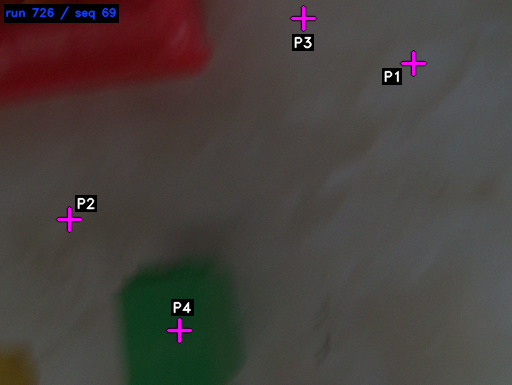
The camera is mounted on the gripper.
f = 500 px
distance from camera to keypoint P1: 20 centimeters
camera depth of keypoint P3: 21 centimeters
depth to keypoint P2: 22 centimeters
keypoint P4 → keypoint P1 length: 13 centimeters
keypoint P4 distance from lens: 17 centimeters
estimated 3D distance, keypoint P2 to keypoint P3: 13 centimeters
